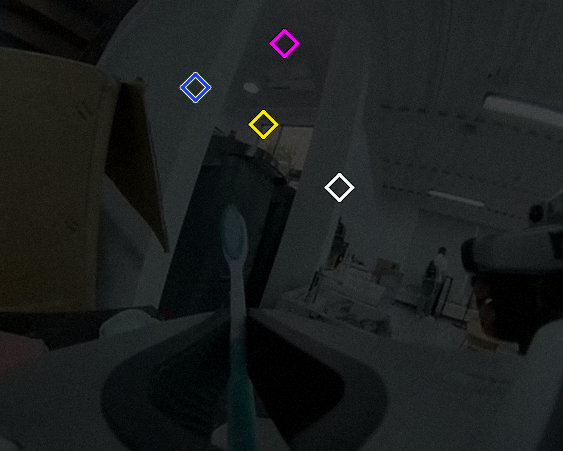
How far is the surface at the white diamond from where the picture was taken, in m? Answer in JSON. {"result_m": 1.22}
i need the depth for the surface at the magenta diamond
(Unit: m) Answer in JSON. {"result_m": 3.84}
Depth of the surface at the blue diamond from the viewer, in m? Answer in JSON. {"result_m": 0.54}
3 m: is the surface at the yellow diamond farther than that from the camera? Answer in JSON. {"result": true}
